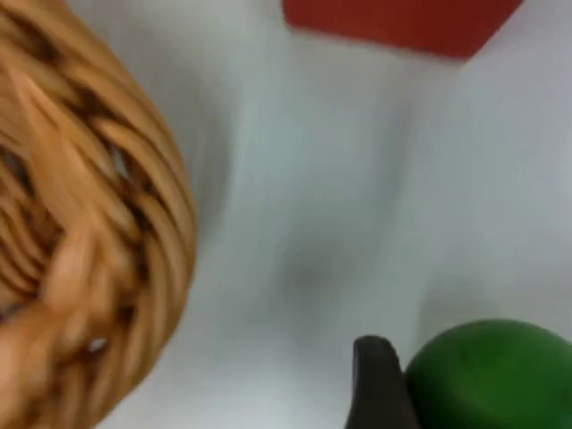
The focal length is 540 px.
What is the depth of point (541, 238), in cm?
14.4
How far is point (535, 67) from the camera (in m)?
0.143
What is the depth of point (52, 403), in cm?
9.0
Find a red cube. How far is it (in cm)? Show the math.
Location: (402, 20)
Edge pixels: (301, 29), (498, 29)
Size in pixels = 498 - 301 = 197 px
Real size ≈ 4.8 cm
Distance from the camera = focal length * real size / size in pixels = 540 * 4.8 / 197 = 13.2 cm
